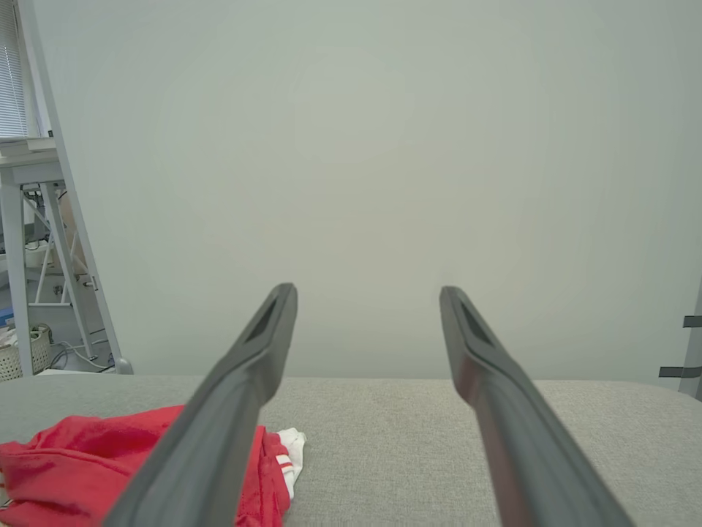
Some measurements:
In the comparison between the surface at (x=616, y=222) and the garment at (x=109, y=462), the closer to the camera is the garment at (x=109, y=462).
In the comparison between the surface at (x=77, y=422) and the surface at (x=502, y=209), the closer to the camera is the surface at (x=77, y=422).
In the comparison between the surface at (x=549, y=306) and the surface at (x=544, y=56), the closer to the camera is the surface at (x=544, y=56).
